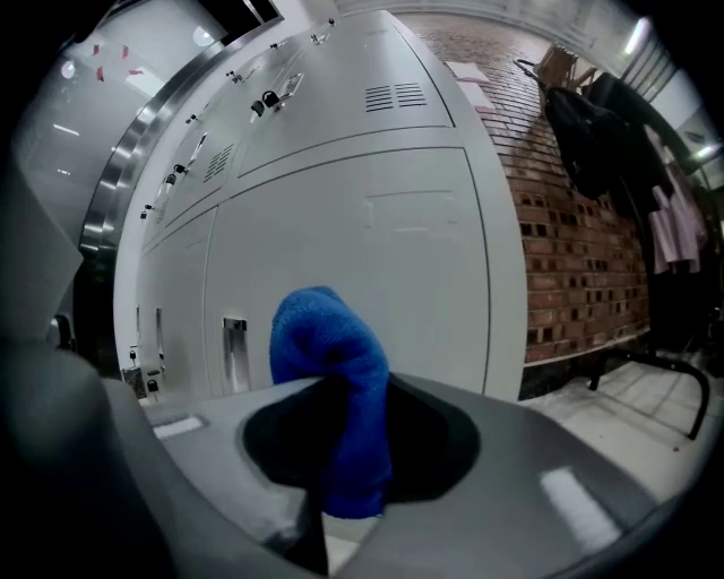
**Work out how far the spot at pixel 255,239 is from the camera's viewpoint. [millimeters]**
Roughly 151 mm from the viewpoint.

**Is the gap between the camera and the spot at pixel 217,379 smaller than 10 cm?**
Nope

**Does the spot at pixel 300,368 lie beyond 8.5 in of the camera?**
Nope

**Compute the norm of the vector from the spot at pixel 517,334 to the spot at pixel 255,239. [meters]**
Around 0.236 m.

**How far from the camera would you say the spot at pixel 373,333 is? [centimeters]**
Around 11.6 cm.

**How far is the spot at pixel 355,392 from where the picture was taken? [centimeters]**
Looks like 8.7 cm.

